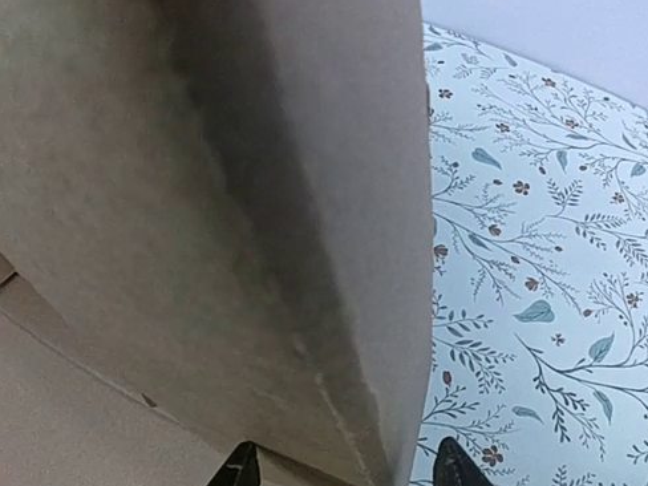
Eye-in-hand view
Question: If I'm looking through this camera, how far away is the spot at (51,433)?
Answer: approximately 24.5 centimetres

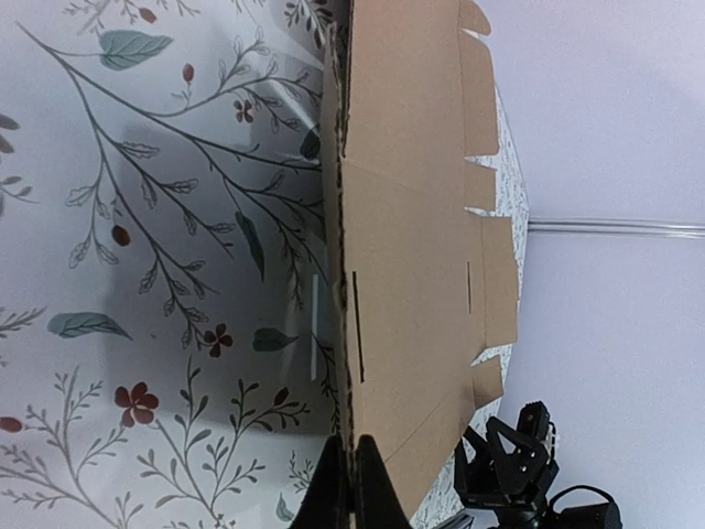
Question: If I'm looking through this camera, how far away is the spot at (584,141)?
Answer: approximately 60.8 centimetres

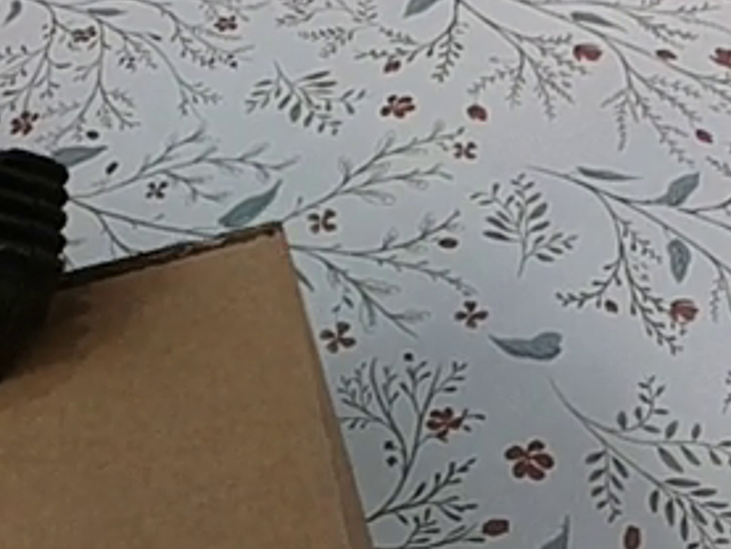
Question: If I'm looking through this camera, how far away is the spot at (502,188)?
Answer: approximately 40.4 centimetres

